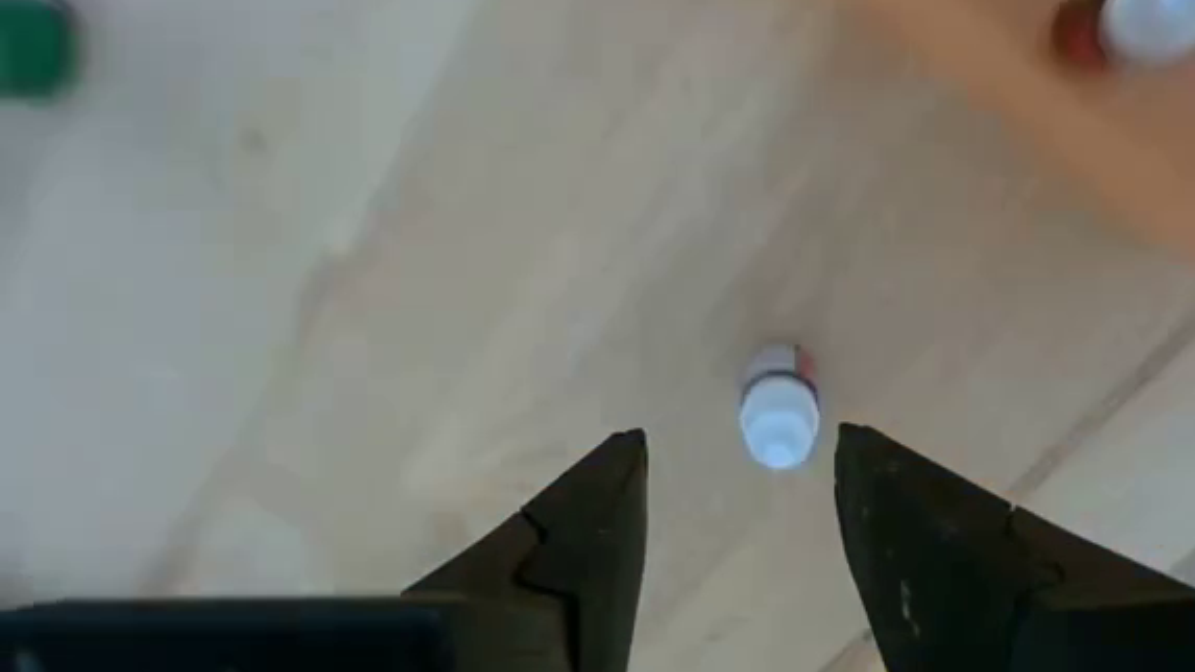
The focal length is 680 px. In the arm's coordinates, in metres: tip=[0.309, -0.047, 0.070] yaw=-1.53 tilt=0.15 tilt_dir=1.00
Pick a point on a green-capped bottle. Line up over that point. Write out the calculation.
Green-capped bottle: at (38, 49)
Going straight down, the gripper lands at: (746, 322)
Offset right in the picture ≈ -0.188 m
Offset up in the picture ≈ 0.074 m
Picture right, in the arm's axes = (cos(yaw), sin(yaw)) = (cos(-1.53), sin(-1.53)) = (0.041, -0.999)
Picture up, in the arm's axes = (-sin(yaw), cos(yaw)) = (0.999, 0.041)
Move = offset right * picture right + offset up * picture up = -0.188 * (0.041, -0.999) + 0.074 * (0.999, 0.041) = (0.066, 0.191) m
New position = tip + move = (0.309, -0.047) + (0.066, 0.191) = (0.375, 0.144) m
Length of the move = sqrt(0.066^2 + 0.191^2) = 0.202 m
Lined up before the move (within 0.02 m)? 0.202 >= 0.02, so no
